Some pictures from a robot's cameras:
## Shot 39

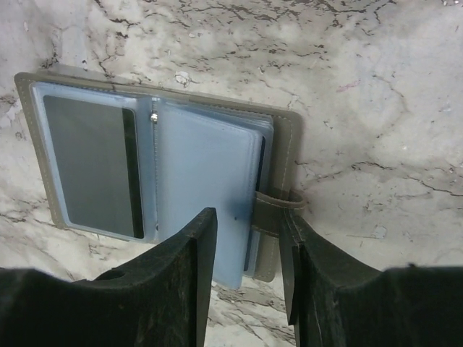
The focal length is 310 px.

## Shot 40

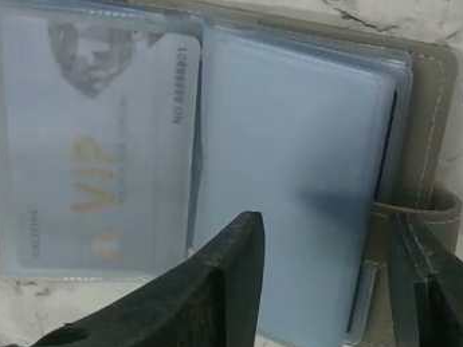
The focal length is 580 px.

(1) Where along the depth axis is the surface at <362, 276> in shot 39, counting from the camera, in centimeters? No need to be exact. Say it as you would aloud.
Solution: seven centimetres
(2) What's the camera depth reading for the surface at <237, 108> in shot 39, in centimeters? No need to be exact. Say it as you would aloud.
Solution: sixteen centimetres
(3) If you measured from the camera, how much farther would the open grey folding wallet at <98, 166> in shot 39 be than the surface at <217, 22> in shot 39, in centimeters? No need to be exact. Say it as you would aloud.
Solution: four centimetres
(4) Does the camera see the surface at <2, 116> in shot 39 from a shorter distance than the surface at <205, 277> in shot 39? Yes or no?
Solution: no
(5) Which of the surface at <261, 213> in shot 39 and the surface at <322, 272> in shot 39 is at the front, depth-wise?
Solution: the surface at <322, 272> in shot 39
